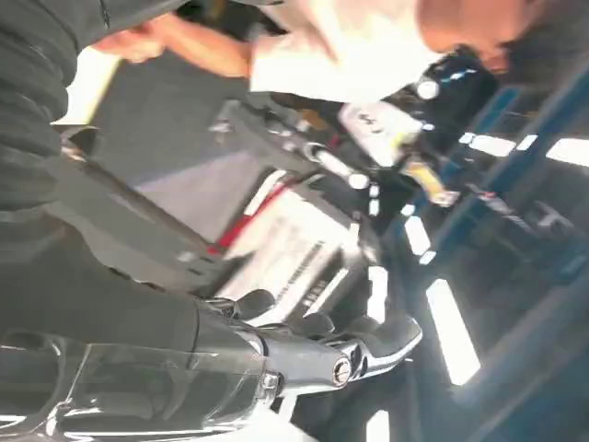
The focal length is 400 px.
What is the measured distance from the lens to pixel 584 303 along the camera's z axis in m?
2.04

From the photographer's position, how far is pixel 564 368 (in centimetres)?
196.5

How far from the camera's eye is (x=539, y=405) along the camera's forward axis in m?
2.07

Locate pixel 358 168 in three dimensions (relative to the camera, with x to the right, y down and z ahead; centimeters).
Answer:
(36.3, -29.8, 222.4)

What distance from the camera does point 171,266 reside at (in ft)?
4.55

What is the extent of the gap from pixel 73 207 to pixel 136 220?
0.683ft

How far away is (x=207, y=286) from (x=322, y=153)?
1.11 m

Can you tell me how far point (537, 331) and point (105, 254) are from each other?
2239 mm

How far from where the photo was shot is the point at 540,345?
2193 millimetres

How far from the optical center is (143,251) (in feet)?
4.58

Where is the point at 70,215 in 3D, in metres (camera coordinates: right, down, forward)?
(-0.767, -0.021, 1.426)

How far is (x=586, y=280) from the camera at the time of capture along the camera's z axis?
6.540 feet

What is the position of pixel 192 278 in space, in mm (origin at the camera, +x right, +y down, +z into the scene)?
(-342, 195, 1380)

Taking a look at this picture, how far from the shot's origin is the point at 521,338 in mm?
2201

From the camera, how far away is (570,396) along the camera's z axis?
201.4 centimetres
